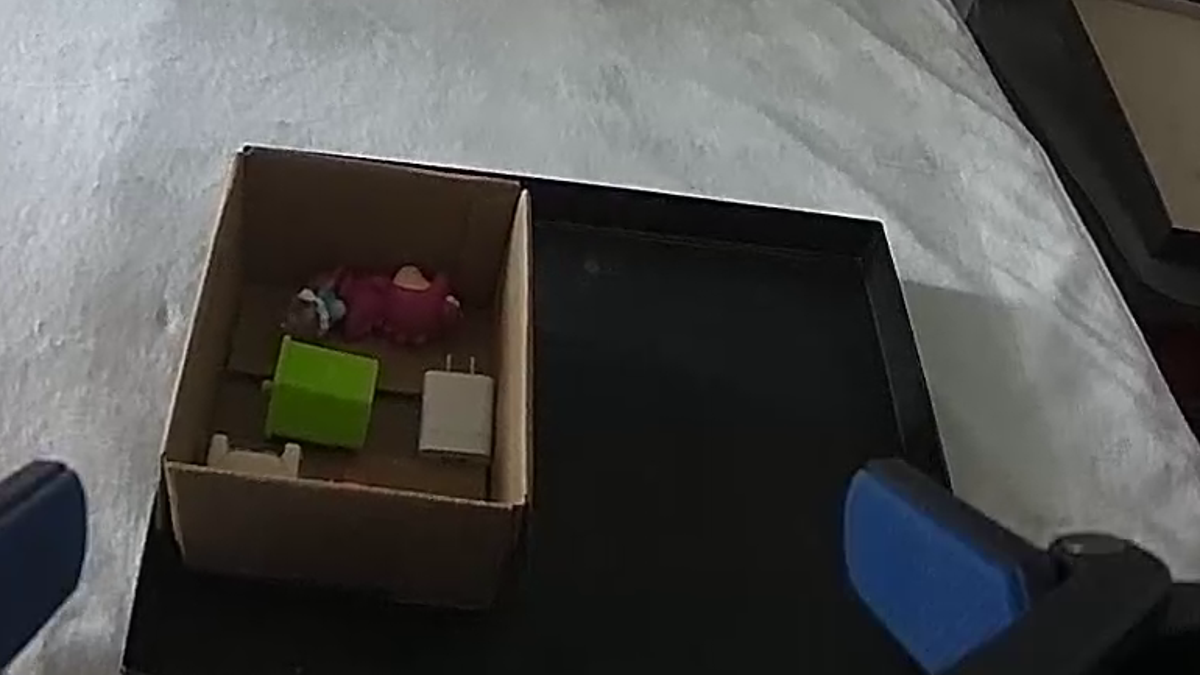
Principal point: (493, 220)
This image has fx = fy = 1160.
> Roughly where is the red toy relative to the camera, in centimetres? Use x right, y down, z forward for the axes and give x, y, z.
-3.5, 6.4, 62.4
> How many centimetres is the white charger from the camera along each axis? The axes are x right, y down, z forward; give signed x, y, z.
-0.4, 11.8, 59.1
